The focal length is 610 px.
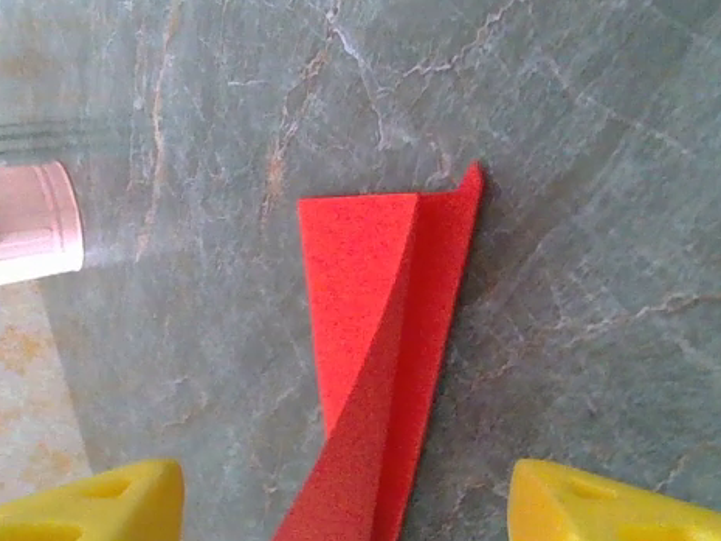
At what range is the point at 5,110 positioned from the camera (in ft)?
2.061

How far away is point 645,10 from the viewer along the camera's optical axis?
4.28 inches

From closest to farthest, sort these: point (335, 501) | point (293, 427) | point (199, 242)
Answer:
point (335, 501)
point (293, 427)
point (199, 242)

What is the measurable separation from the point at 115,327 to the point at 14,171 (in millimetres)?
145

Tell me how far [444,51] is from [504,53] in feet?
0.060

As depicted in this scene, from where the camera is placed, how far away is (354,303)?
19.2 centimetres

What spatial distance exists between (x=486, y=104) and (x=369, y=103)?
4.2 centimetres

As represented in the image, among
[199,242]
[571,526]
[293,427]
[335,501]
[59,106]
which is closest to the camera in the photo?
[571,526]

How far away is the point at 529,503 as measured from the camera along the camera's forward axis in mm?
84

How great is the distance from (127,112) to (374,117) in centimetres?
21.0

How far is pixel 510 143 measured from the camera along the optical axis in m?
0.137

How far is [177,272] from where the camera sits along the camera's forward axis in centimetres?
31.7

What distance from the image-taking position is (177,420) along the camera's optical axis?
36.9 cm

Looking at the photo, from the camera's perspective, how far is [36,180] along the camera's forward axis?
0.451 metres

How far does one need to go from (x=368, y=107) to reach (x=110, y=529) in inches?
5.24

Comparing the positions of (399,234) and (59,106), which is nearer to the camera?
(399,234)

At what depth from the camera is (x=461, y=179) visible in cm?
15.1

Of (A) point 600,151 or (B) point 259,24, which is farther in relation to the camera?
(B) point 259,24

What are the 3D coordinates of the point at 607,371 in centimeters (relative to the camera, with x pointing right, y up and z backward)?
(5.3, -2.1, -13.0)

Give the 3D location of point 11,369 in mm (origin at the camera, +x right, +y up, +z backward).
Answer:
(-396, -112, -675)

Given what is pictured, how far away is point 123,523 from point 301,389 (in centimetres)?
16.8

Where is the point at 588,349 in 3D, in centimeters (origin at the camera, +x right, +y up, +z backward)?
(4.9, -1.7, -13.3)
